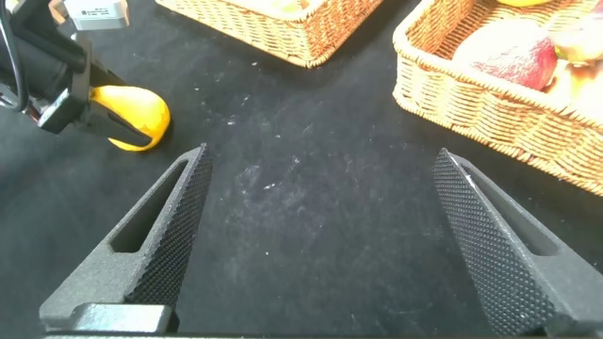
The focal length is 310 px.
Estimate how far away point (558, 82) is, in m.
0.223
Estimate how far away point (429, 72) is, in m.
0.240
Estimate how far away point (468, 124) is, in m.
0.252
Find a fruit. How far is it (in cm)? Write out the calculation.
Location: (507, 48)
Edge pixels: (499, 77), (518, 20)
Apparent size = √((518 - 499)² + (77 - 20)²) = 60 px
Physical size ≈ 4.3 cm
Depth = focal length · physical size / apparent size = 310 · 4.3 / 60 = 22.2 cm
